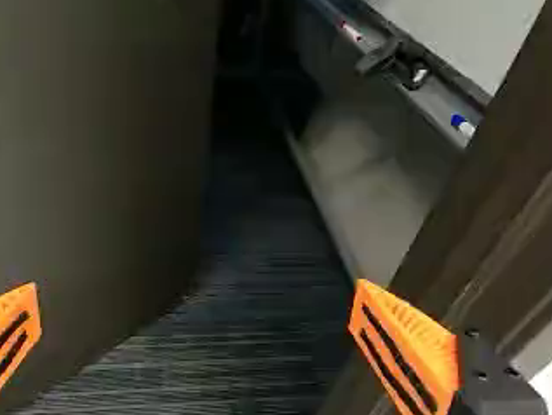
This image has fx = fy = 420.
Looking at this photo, is the point at [537, 67] farther from the camera than the point at [18, 278]? Reply YES or NO.
NO
Please tell me whether the point at [148, 199] or the point at [154, 264] is farther from the camera.
the point at [154, 264]
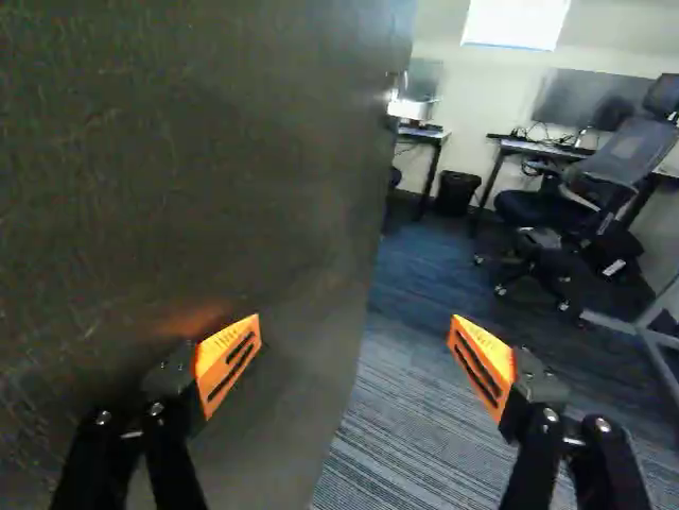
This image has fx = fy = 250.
Looking at this photo, is the dark bin at [457, 191] farther from the camera than the wheeled office chair at [584, 191]? Reply YES or NO.
YES
Please tell me whether the point at [403, 422] or the desk at [536, 147] is farther from the camera.
the desk at [536, 147]
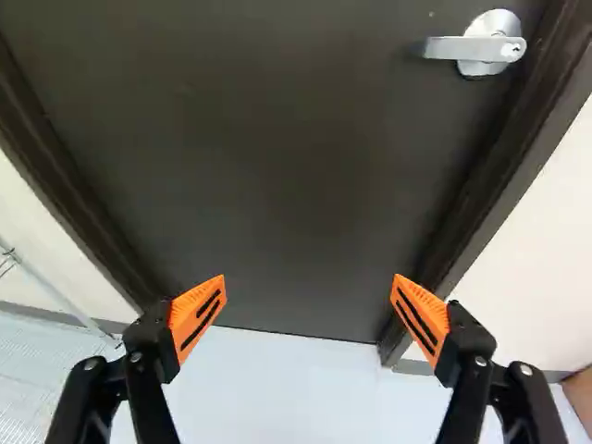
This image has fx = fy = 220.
Looking at this photo, is the point at [204, 51] farther from the camera than the dark door at [277, 166]? Reply YES or NO.
NO
Please tell me whether the point at [106, 96] or the point at [98, 291] is farther from the camera.
the point at [98, 291]
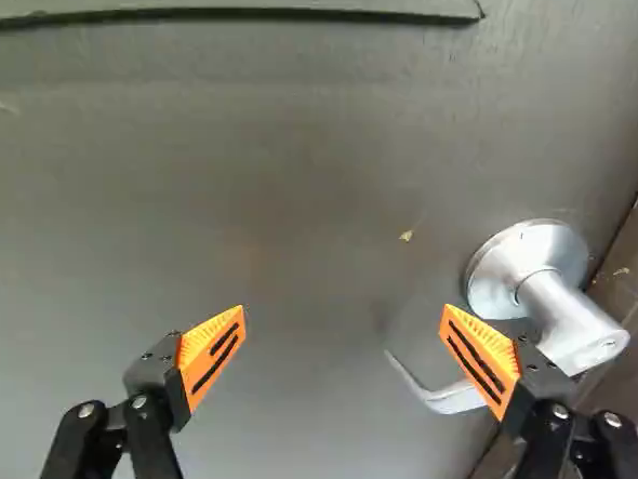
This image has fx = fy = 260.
Looking at this photo, is the point at [620, 383] farther from the camera than the point at [171, 413]? Reply YES or NO.
YES
Please tell me whether the point at [584, 468] or the point at [484, 417] is farther from the camera.
the point at [484, 417]
